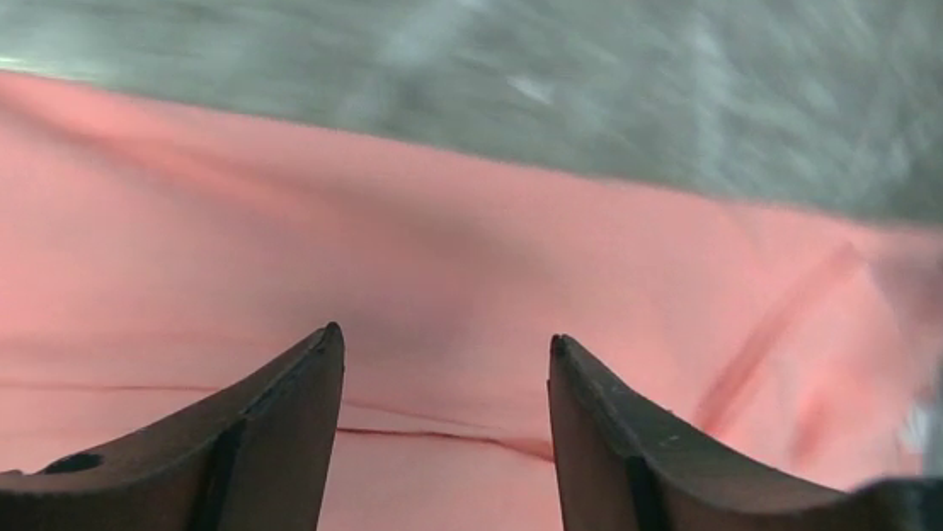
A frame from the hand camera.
Input: left or right of the gripper, the pink fabric near column 135, row 251?
Output: left
Input: In the approach direction, what's the distance between the fingertips and the pink fabric near column 135, row 251? Report lengths in inches.
Output: 1.7
